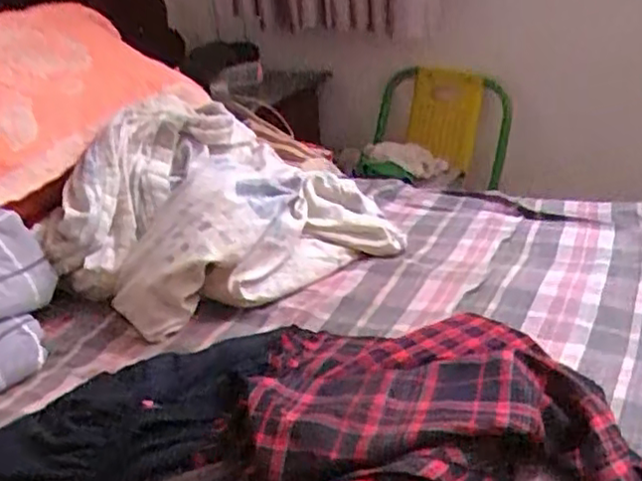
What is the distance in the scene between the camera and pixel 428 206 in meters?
1.13

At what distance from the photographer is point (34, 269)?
834 millimetres

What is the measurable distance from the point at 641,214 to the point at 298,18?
2.551 ft

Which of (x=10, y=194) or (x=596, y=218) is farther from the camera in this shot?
(x=596, y=218)

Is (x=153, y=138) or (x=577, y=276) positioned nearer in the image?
(x=577, y=276)

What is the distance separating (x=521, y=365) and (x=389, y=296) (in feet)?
0.80

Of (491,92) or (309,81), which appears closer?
(491,92)

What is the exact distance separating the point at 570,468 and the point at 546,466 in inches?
0.78

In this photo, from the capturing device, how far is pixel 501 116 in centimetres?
139.6

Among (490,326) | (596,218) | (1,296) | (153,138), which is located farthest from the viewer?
(596,218)

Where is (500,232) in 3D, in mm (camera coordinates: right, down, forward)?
(273, -13, 1039)

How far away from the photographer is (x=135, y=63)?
1.06 metres

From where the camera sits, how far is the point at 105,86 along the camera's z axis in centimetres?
99.6

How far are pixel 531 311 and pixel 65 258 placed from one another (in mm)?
585

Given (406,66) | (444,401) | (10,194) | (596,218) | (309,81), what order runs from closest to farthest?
(444,401), (10,194), (596,218), (406,66), (309,81)

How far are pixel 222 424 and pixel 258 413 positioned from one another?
4.3 cm

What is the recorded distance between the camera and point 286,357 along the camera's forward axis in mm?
726

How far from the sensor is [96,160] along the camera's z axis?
0.90m

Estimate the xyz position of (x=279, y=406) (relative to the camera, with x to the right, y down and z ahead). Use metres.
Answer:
(-0.036, 0.145, 0.596)

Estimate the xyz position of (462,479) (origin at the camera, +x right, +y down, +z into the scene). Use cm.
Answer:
(11.1, 18.7, 53.4)

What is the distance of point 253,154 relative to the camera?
1099mm

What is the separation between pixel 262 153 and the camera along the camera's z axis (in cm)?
109.6

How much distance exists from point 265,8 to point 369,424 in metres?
1.11
